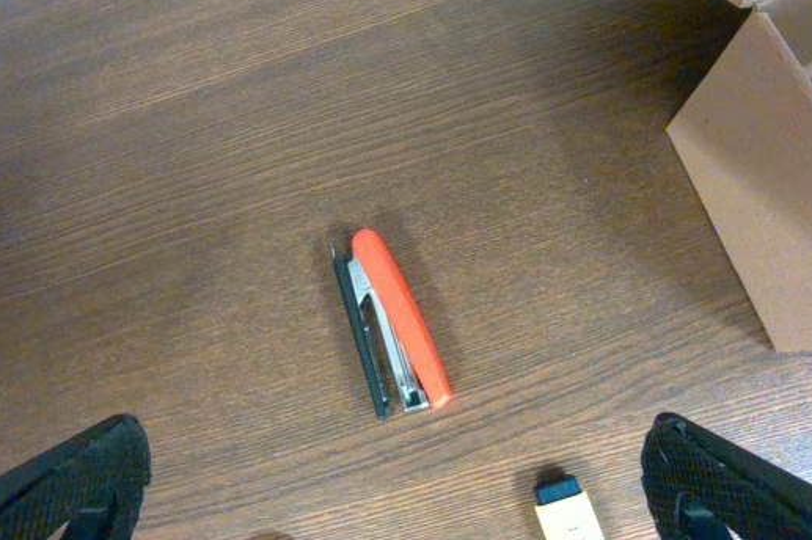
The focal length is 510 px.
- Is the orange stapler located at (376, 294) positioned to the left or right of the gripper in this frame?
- Left, judging by the image.
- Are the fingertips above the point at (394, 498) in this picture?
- Yes.
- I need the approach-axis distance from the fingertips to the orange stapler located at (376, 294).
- The orange stapler located at (376, 294): 0.169m.
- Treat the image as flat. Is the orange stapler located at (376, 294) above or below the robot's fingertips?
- In the image, the orange stapler located at (376, 294) is above the robot's fingertips.
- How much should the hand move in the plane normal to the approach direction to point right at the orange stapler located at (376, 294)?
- You'd move 0.012m left and 0.066m down.
